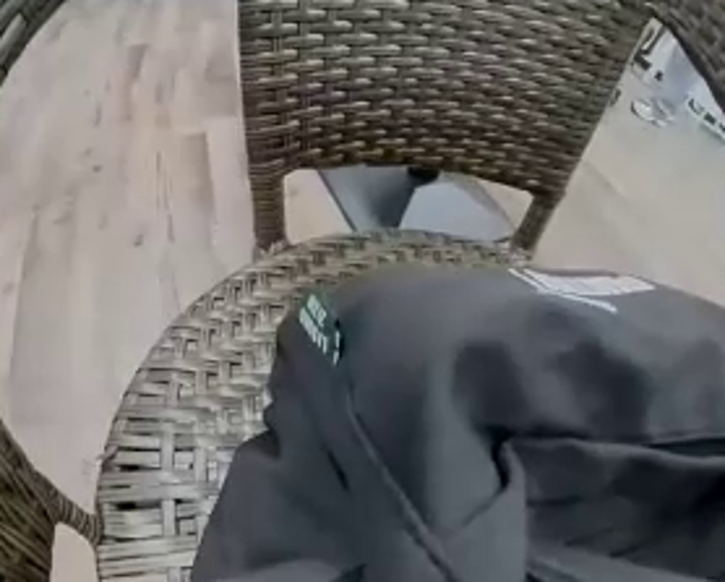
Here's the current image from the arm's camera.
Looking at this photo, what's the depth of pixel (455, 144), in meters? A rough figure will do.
0.29 m

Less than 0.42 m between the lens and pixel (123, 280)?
no

